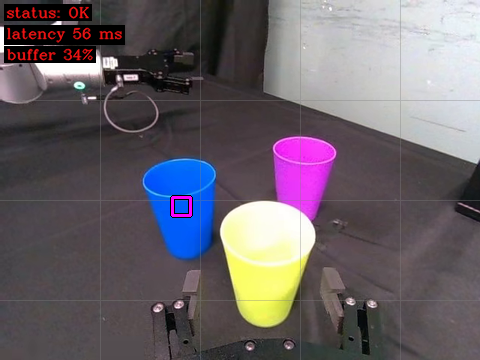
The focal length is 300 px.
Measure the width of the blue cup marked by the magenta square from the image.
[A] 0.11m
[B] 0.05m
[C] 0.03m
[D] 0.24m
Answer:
B
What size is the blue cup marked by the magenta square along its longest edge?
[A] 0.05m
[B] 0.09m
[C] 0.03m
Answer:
B
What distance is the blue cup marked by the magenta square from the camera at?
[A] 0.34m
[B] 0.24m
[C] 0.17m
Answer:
B
